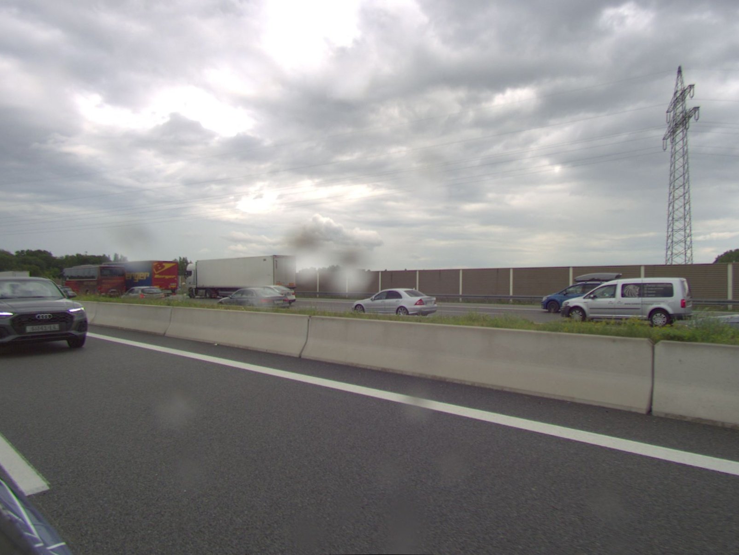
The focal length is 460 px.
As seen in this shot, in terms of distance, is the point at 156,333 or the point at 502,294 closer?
the point at 156,333

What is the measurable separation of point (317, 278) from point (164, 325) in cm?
4261

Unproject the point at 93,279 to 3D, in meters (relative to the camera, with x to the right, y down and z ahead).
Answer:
(-27.37, 0.18, 46.72)

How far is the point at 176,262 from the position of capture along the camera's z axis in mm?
47026

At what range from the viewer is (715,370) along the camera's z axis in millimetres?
4640

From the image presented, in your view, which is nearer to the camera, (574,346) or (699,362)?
(699,362)

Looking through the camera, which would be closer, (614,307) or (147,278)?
(614,307)

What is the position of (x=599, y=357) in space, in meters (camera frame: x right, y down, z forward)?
(2.75, 0.93, 5.42)

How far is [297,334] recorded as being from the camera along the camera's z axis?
30.2 ft

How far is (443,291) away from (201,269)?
25.6 metres

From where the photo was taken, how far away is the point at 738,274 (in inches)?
1118

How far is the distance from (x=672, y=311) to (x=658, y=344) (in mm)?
14087

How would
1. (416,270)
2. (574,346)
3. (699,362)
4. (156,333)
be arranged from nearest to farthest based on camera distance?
(699,362)
(574,346)
(156,333)
(416,270)

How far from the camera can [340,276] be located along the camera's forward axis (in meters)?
53.1

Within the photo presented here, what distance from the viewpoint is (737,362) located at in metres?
4.52

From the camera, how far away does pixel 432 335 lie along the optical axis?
7036mm

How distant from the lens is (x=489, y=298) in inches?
1501

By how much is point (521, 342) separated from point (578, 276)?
32.3 meters

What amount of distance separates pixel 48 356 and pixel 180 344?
8.59ft

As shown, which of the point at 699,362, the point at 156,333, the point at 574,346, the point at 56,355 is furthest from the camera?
the point at 156,333

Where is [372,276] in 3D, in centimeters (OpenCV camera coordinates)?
(34, -9, 4980)

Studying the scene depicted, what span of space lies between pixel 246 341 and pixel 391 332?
413 cm

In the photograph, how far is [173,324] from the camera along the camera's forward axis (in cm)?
1295
